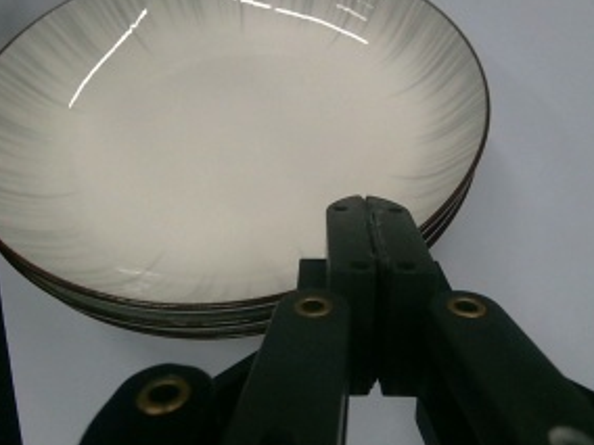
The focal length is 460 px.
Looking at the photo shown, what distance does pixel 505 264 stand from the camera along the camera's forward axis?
16.6 cm

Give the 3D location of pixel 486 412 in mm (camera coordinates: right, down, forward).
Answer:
(22, 22, 51)

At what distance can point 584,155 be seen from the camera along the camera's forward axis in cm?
19.5

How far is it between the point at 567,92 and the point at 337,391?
0.229 meters

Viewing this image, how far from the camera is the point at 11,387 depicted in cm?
15.5

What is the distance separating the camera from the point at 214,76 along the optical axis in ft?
0.732

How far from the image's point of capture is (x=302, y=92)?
0.703 ft

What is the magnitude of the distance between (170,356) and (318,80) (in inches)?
5.47

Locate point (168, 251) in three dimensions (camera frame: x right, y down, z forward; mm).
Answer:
(-47, 11, 171)

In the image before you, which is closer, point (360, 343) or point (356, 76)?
point (360, 343)

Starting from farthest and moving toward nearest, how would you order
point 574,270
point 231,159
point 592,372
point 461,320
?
point 231,159 > point 574,270 > point 592,372 > point 461,320

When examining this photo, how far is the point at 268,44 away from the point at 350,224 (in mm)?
159

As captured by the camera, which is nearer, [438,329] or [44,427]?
[438,329]

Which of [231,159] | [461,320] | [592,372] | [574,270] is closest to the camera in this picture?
[461,320]

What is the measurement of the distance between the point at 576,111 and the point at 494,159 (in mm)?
57

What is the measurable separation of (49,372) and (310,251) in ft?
0.312

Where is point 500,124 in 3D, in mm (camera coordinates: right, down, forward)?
(97, -47, 209)

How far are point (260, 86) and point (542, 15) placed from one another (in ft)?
0.587

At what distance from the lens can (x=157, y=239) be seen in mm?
174

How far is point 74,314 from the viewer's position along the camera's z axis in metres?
0.164

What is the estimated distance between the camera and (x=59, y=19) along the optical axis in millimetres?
200

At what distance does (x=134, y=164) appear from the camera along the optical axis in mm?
195

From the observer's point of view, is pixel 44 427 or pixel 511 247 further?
pixel 511 247
